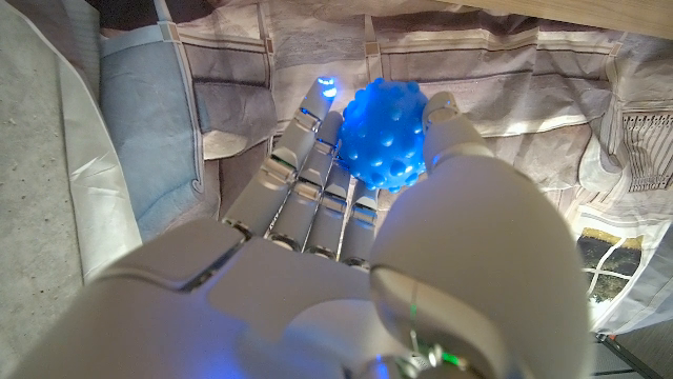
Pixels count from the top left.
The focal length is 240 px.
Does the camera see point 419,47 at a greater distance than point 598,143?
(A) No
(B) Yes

(A)

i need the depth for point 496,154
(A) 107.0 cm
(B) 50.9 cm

(B)

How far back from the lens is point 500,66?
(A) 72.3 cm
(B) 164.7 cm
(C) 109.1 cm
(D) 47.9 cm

(D)

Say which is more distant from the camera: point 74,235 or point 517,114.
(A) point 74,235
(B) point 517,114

(B)

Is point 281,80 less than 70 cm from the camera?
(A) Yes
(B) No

(A)

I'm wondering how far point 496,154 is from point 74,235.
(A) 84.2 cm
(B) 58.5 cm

(A)

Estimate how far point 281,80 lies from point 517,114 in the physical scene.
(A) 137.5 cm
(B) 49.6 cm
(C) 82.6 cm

(B)

